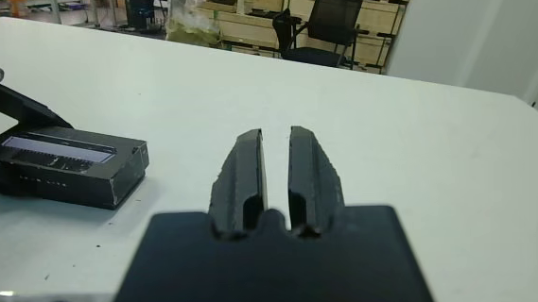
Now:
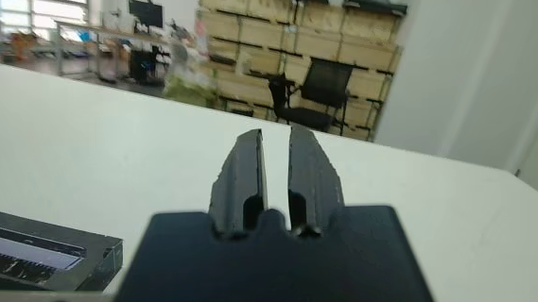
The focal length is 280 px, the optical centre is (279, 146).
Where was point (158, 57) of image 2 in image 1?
[155, 2]
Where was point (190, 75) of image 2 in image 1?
[190, 18]
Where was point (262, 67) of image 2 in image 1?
[265, 4]
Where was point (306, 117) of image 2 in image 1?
[314, 57]
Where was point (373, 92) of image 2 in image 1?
[385, 26]
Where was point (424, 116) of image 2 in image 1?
[437, 48]
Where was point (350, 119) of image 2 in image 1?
[360, 57]
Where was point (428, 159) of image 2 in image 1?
[436, 82]
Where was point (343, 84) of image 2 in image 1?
[352, 19]
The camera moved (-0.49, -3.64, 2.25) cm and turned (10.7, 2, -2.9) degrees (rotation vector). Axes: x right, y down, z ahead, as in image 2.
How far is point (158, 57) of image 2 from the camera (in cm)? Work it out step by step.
In image 1: (155, 2)
Lens distortion: small
Without the rotation = (155, 2) rotated by (-10.7, -2, 2.9) degrees = (159, 56)
Parallax in x = 159 − 158 = 1 px, too small to triangulate
Depth by eye ≈ 381.5 cm
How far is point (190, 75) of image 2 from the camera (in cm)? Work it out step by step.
In image 1: (190, 18)
Lens distortion: small
Without the rotation = (190, 18) rotated by (-10.7, -2, 2.9) degrees = (190, 72)
Parallax in y = 72 − 75 = -3 px, too small to triangulate
Depth by eye ≈ 267.3 cm
